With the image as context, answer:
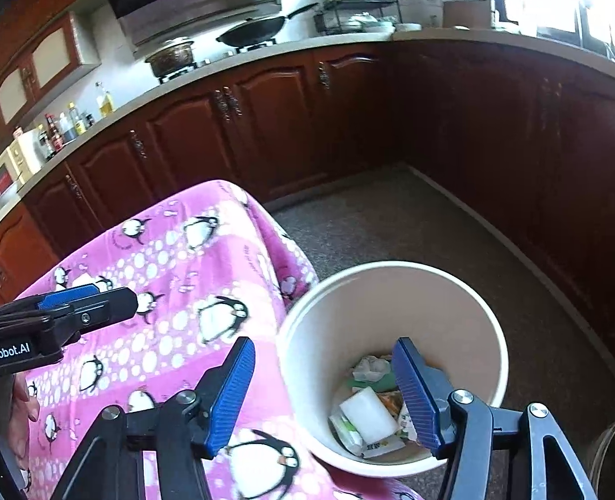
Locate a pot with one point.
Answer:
(170, 58)

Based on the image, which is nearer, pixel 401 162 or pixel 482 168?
pixel 482 168

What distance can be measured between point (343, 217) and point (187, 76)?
0.94 m

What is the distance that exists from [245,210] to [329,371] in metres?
0.29

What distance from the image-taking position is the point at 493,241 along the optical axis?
925 mm

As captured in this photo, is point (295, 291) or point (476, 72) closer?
point (295, 291)

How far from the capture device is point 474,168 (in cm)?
90.5

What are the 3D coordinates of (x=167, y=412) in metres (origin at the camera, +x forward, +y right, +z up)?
(0.063, -0.043, -0.047)

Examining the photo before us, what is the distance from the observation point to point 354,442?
0.34 metres

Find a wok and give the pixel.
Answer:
[255,30]

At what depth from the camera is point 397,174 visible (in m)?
1.43

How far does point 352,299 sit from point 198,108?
1.03 metres

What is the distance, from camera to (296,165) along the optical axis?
127.3 cm

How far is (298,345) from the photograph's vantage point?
1.105 ft

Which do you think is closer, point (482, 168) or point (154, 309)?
point (154, 309)

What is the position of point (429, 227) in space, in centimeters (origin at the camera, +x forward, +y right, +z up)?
(107.2, 51.2, 10.2)

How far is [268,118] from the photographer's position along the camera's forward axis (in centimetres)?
109.6

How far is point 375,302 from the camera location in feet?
1.29

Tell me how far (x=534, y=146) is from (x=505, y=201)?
0.874 ft

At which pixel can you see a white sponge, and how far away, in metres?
(368, 416), 0.367 metres
